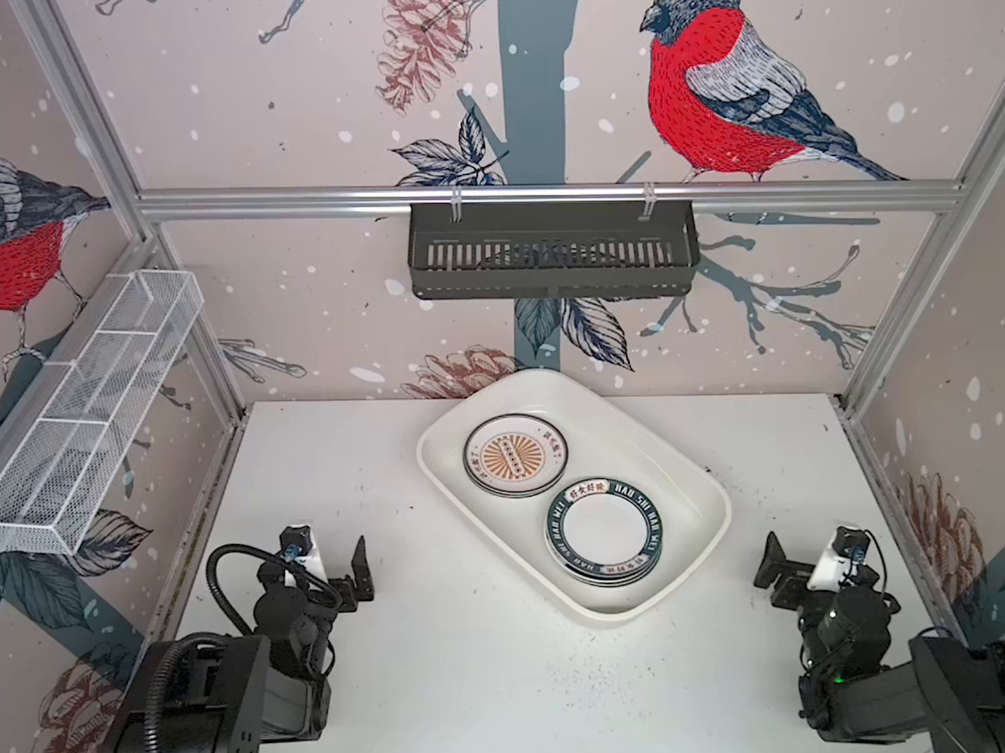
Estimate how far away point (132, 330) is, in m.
0.90
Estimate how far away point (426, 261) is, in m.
0.94
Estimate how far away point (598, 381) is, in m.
1.23
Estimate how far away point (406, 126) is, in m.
0.90
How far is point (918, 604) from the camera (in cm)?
97.4
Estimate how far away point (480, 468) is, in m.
1.11
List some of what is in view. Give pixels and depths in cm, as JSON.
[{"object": "black hanging wire basket", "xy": [458, 250], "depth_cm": 95.7}, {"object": "horizontal aluminium crossbar", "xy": [406, 204], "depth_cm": 92.0}]
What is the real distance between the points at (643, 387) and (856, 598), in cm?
62.3
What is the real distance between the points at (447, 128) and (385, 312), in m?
0.33
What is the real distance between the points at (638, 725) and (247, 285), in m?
0.91
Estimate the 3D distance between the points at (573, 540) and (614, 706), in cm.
24.9
